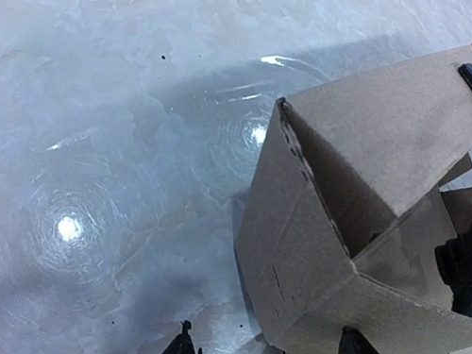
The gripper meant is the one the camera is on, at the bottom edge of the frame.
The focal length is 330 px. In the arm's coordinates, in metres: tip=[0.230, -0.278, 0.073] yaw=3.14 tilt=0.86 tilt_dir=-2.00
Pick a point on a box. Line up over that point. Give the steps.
Box: pixel (335, 265)
Where the gripper would land: (209, 324)
Gap right in the picture ≈ 0.007 m
Gap up in the picture ≈ 0.024 m
Picture right, in the arm's axes = (cos(yaw), sin(yaw)) = (cos(3.14), sin(3.14)) = (-1.000, 0.002)
Picture up, in the arm's axes = (-sin(yaw), cos(yaw)) = (-0.002, -1.000)
Move = gap right × picture right + gap up × picture up = 0.007 × (-1.000, 0.002) + 0.024 × (-0.002, -1.000) = (-0.007, -0.024) m
Target = tip + move = (0.230, -0.278) + (-0.007, -0.024) = (0.223, -0.302) m
Length of the move = √((-0.007)² + (-0.024)²) = 0.025 m
Already lined up (within 0.02 m)? 0.025 ≥ 0.02, so no
